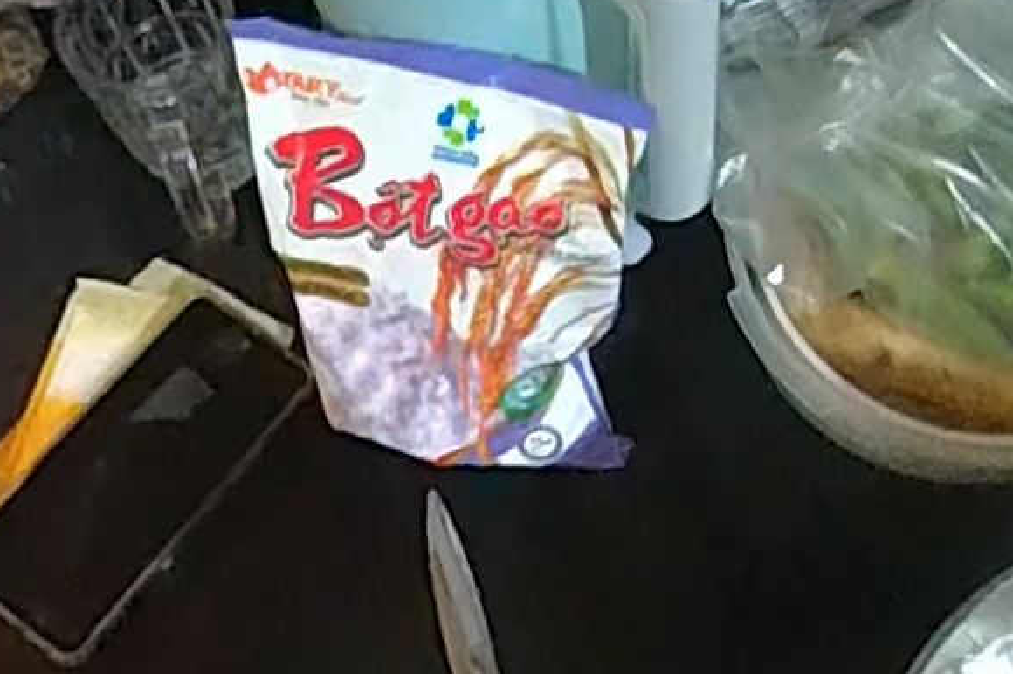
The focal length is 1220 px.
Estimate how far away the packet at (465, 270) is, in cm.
50.9
